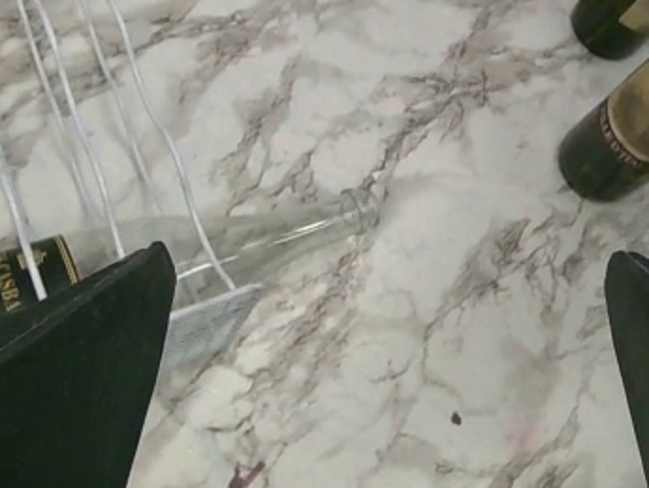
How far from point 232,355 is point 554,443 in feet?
0.773

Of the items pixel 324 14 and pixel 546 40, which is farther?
pixel 546 40

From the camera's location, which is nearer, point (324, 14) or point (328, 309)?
point (328, 309)

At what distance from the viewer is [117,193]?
0.516 m

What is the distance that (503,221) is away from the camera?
22.62 inches

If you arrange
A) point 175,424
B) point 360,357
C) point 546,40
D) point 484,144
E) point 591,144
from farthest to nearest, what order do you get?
point 546,40
point 484,144
point 591,144
point 360,357
point 175,424

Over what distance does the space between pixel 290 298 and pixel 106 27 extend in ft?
0.798

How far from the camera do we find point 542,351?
0.546 m

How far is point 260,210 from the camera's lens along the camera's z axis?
53.5cm

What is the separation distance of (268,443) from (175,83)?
0.262 metres

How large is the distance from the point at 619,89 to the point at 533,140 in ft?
0.344

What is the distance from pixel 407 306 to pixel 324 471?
0.411ft

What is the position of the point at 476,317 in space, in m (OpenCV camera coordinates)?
(0.113, 0.054, 0.544)

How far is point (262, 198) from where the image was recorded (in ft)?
1.764

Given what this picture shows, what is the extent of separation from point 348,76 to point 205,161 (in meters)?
0.136

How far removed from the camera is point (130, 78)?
546mm

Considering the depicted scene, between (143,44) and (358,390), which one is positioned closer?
(358,390)

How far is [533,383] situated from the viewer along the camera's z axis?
21.12 inches

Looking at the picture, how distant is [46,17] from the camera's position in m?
0.541

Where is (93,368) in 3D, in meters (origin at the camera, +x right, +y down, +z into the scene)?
(-0.036, 0.019, 0.123)

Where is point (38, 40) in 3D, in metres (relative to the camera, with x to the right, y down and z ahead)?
(-0.202, -0.145, 0.540)

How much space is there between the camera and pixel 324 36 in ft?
1.949

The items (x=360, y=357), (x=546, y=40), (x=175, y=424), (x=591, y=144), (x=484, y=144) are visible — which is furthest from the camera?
(x=546, y=40)
